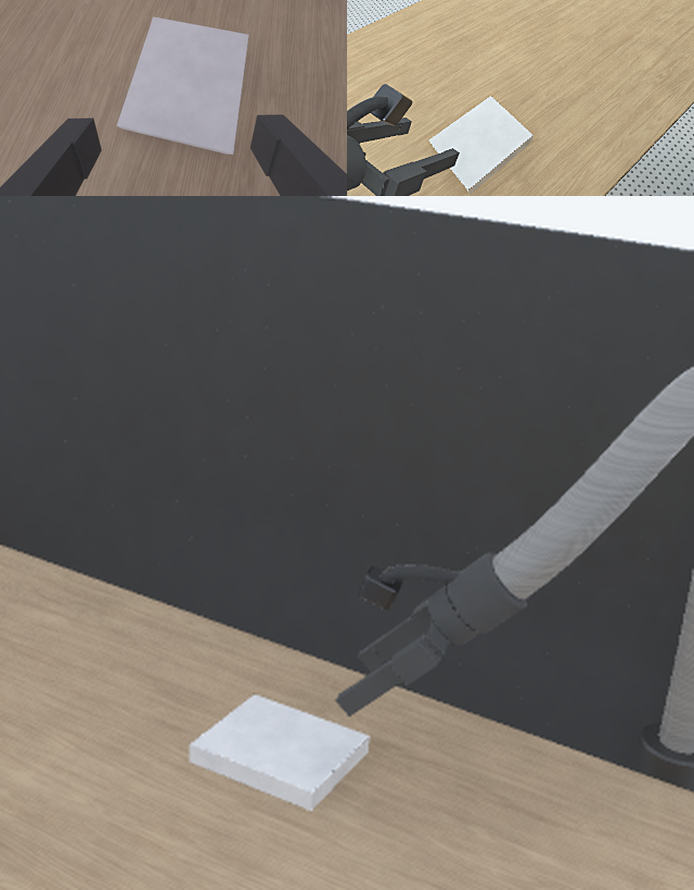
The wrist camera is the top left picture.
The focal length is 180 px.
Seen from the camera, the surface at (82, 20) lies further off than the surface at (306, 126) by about 0.051m.
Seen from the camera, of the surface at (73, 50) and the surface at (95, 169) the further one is the surface at (73, 50).
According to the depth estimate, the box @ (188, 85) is 0.206m from the camera.
